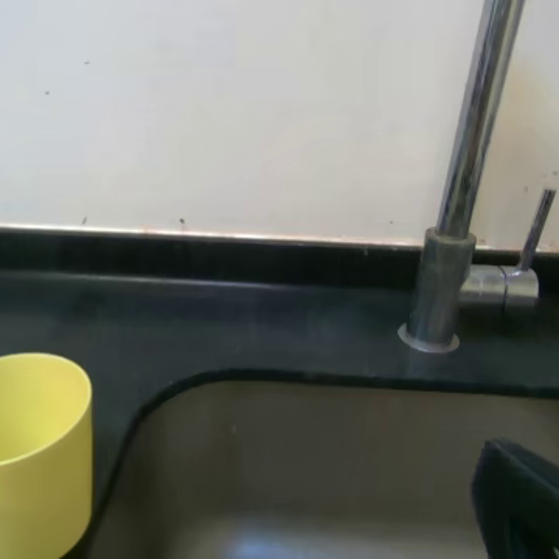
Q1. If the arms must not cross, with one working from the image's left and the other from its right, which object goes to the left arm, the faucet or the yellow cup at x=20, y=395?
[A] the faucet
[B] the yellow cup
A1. B

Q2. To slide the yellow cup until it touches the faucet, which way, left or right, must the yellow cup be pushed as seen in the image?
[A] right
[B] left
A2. A

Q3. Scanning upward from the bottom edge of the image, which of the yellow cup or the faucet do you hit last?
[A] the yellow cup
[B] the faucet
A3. B

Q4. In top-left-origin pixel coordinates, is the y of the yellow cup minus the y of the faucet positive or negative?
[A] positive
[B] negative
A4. A

